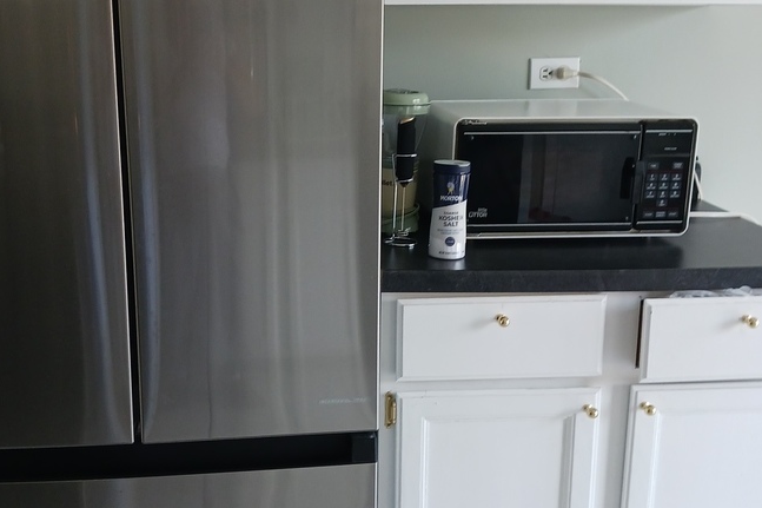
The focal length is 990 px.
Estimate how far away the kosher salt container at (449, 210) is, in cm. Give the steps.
Endpoints: (452, 159), (446, 261)
True span ≈ 19.0 cm
Span in the image = √((452 - 446)² + (261 - 159)²) = 102 px
Distance from the camera = focal length · true span / span in the image = 990 · 19.0 / 102 = 184.4 cm
